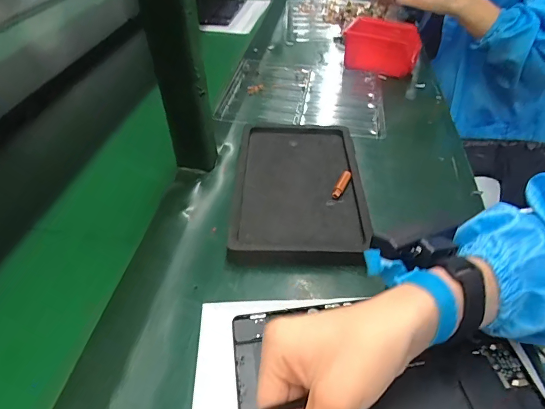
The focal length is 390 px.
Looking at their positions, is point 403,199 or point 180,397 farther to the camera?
point 403,199

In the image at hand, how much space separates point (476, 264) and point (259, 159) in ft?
0.987

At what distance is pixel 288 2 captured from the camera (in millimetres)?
1028

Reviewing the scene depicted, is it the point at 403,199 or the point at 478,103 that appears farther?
the point at 478,103

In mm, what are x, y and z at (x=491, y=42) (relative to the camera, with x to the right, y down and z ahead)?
(397, -293, 695)

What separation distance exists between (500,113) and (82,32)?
5.851ft

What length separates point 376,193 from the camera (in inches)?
19.43

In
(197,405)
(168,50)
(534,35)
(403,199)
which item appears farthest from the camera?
(534,35)

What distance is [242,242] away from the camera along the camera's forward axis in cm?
41.2

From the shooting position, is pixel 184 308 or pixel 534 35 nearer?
pixel 184 308

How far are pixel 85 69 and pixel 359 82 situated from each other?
470mm

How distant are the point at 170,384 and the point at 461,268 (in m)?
0.247

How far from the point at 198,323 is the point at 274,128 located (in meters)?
0.337

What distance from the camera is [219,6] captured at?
1.127 meters

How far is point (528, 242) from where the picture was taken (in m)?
0.294

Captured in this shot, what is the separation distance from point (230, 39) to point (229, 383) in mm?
822

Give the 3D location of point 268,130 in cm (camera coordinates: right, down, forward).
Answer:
(-0.6, -11.1, 58.6)

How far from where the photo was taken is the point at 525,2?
651 millimetres

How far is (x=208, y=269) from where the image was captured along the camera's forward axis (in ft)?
1.317

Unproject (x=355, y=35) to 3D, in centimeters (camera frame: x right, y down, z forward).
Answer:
(15.7, -31.9, 72.9)

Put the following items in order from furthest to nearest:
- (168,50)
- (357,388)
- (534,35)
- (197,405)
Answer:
(534,35)
(168,50)
(197,405)
(357,388)

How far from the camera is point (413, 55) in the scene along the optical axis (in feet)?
2.362

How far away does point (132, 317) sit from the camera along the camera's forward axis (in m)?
0.358
